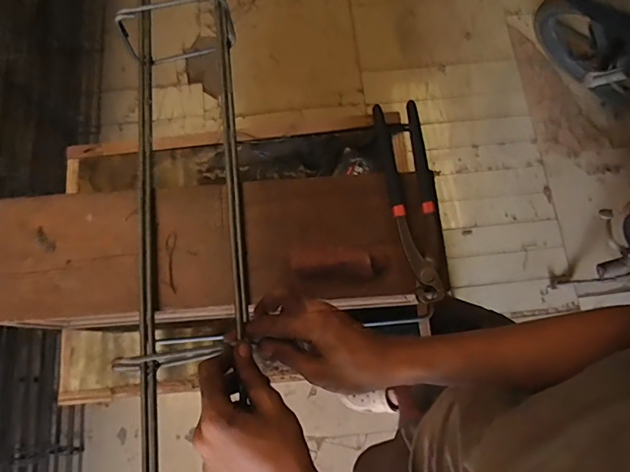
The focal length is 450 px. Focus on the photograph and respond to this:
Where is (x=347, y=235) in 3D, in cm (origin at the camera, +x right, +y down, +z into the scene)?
(3.3, 0.0, 45.6)

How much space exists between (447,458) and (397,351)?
19.5cm

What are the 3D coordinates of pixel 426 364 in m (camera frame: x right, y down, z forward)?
(0.096, 0.111, 0.387)

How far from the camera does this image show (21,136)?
1356mm

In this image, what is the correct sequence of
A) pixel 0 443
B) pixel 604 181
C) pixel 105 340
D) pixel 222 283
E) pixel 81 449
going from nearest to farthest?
1. pixel 222 283
2. pixel 105 340
3. pixel 0 443
4. pixel 81 449
5. pixel 604 181

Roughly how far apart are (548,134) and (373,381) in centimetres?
165.3

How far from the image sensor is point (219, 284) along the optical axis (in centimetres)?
45.7

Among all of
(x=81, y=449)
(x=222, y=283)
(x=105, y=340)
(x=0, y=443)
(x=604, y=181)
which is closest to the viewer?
(x=222, y=283)

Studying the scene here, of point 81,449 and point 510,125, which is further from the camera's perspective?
point 510,125

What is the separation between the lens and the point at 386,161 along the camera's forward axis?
48.7cm

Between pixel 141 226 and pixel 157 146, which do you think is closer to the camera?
pixel 141 226

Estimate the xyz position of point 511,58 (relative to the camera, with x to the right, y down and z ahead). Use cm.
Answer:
(76.2, -68.8, 173.2)

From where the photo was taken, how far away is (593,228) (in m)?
1.482

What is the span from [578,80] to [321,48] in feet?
3.284

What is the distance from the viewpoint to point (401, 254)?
45.1 cm

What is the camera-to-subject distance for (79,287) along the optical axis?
0.465m

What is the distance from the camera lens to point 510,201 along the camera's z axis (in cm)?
161.8

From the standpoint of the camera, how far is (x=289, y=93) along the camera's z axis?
1741mm

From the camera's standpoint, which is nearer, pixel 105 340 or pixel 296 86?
pixel 105 340

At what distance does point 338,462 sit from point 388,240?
3.814ft

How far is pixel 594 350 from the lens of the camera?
1.231 feet

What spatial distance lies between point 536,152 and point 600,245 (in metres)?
0.398

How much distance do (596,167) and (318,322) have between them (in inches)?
66.71
